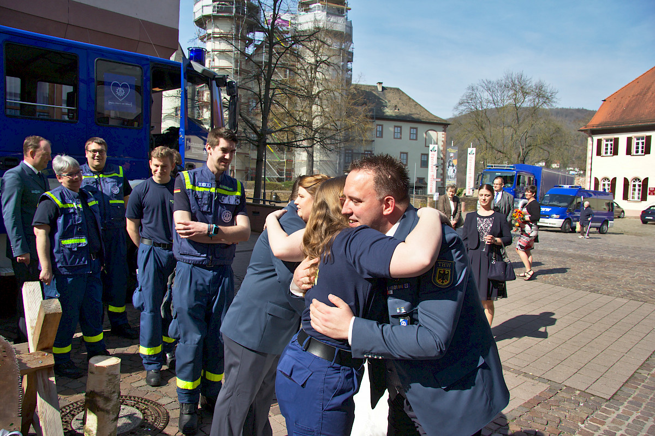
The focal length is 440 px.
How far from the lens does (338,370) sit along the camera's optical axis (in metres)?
1.86

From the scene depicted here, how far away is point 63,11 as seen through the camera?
10.1m

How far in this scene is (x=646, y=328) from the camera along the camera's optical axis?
643 cm

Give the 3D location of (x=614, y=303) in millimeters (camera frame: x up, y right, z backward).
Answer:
(-1532, 5159, -7906)

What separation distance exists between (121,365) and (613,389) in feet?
15.9

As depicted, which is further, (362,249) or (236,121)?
(236,121)

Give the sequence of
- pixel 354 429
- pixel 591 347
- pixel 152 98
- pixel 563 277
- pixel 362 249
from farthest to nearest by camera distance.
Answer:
1. pixel 563 277
2. pixel 152 98
3. pixel 591 347
4. pixel 354 429
5. pixel 362 249

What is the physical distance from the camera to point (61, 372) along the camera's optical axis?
13.1ft

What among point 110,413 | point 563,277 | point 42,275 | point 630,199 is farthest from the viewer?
point 630,199

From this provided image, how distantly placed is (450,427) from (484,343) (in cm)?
36

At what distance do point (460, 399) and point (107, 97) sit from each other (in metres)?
6.58

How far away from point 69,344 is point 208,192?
6.81ft

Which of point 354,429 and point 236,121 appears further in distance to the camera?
point 236,121

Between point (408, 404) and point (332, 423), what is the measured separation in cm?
53

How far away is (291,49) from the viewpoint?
19.0 metres

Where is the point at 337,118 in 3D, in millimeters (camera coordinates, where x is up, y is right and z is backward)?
(7073, 676, -31125)

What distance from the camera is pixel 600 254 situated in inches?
583

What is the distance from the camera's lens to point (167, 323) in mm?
4344

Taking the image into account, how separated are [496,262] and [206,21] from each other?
4433 centimetres

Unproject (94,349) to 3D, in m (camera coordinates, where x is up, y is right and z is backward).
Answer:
(-1.26, -2.23, -4.21)

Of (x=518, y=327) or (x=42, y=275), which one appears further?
(x=518, y=327)

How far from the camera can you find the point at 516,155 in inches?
2110

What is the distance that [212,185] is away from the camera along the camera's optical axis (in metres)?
3.52
